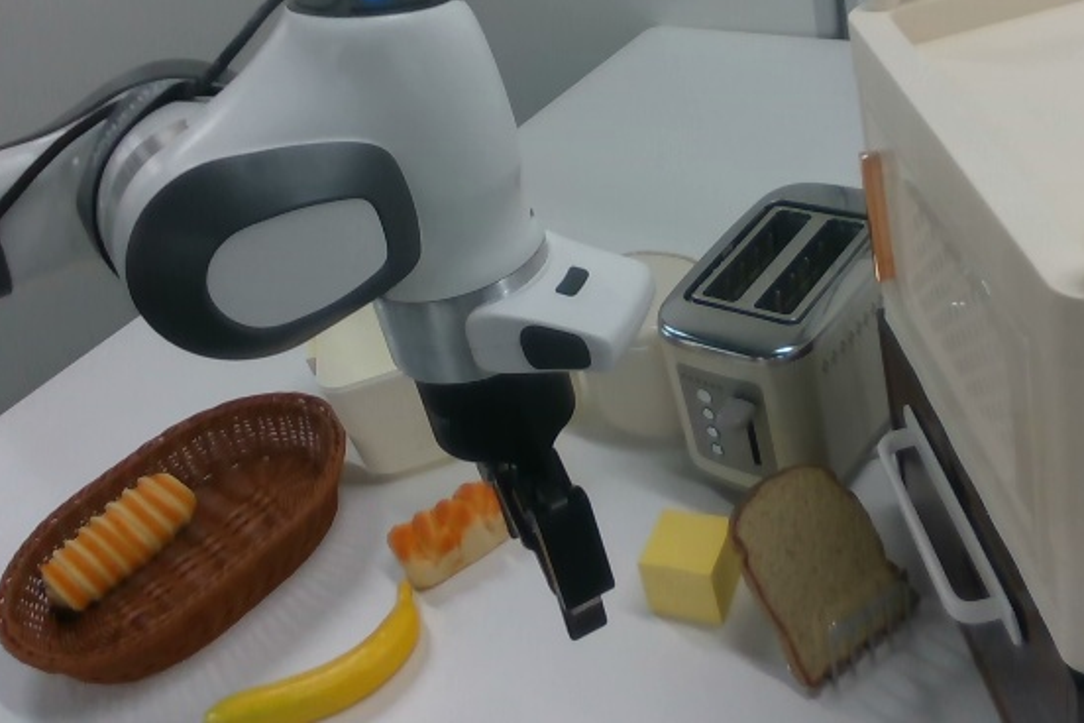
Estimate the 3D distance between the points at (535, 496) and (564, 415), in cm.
4.3
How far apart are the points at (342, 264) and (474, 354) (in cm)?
8.9
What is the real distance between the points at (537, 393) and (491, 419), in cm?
2.4
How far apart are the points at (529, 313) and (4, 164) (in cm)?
23.8
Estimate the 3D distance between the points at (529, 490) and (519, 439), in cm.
2.9
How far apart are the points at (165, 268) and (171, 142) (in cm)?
5.5
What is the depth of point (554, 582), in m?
0.599
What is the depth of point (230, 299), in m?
0.457
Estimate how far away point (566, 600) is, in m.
0.580
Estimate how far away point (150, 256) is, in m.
0.451
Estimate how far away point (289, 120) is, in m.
0.465
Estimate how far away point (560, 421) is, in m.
0.587
